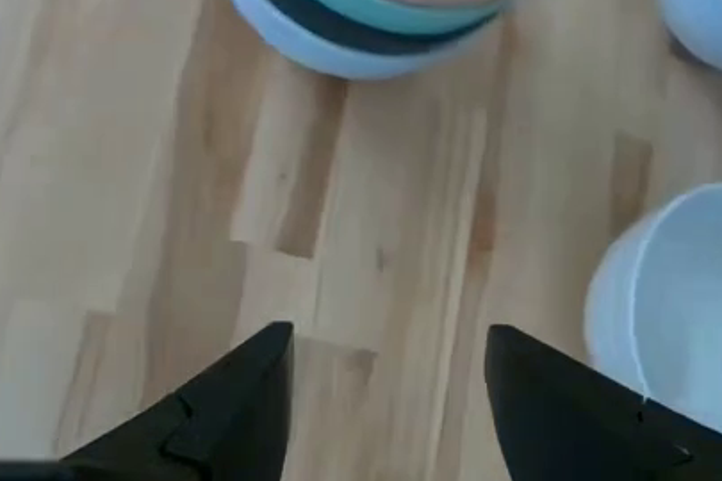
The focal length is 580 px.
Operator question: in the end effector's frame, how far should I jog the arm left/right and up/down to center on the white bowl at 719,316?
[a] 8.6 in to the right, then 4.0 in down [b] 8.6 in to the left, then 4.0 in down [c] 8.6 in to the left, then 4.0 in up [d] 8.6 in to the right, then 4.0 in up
[a]
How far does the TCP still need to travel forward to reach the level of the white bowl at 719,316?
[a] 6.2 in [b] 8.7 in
[b]
